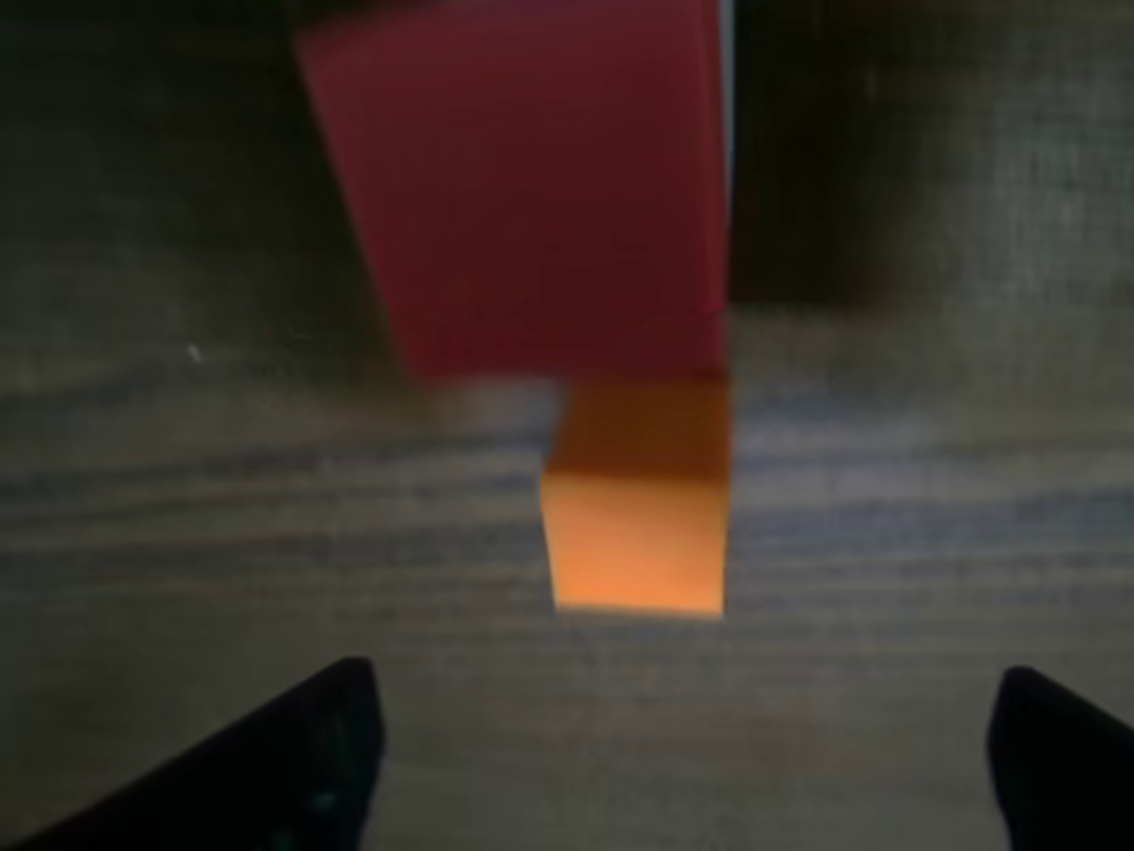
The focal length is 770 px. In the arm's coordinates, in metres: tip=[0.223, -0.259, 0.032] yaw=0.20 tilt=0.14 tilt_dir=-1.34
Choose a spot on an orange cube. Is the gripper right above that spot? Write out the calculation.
Orange cube: at (636, 525)
Spot straight below the gripper: (683, 612)
Gap right in the image: about -0.006 m
Gap up in the image: about 0.016 m
Image right, in the arm's axes = (cos(yaw), sin(yaw)) = (cos(0.20), sin(0.20)) = (0.980, 0.199)
Image up, in the arm's axes = (-sin(yaw), cos(yaw)) = (-0.199, 0.980)
Move = gap right * image right + gap up * image up = -0.006 * (0.980, 0.199) + 0.016 * (-0.199, 0.980) = (-0.009, 0.014) m
Target = tip + move = (0.223, -0.259) + (-0.009, 0.014) = (0.214, -0.245) m
Distance to move = sqrt((-0.009)^2 + 0.014^2) = 0.017 m
Lined up (within 0.02 m)? 0.017 < 0.02, so yes
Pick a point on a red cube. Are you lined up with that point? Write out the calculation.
Red cube: at (539, 190)
Spot straight below the gripper: (683, 612)
Gap right in the image: about -0.007 m
Gap up in the image: about 0.069 m
Image right, in the arm's axes = (cos(yaw), sin(yaw)) = (cos(0.20), sin(0.20)) = (0.980, 0.199)
Image up, in the arm's axes = (-sin(yaw), cos(yaw)) = (-0.199, 0.980)
Move = gap right * image right + gap up * image up = -0.007 * (0.980, 0.199) + 0.069 * (-0.199, 0.980) = (-0.021, 0.066) m
Target = tip + move = (0.223, -0.259) + (-0.021, 0.066) = (0.202, -0.193) m
Distance to move = sqrt((-0.021)^2 + 0.066^2) = 0.069 m
Lined up (within 0.02 m)? 0.069 >= 0.02, so no
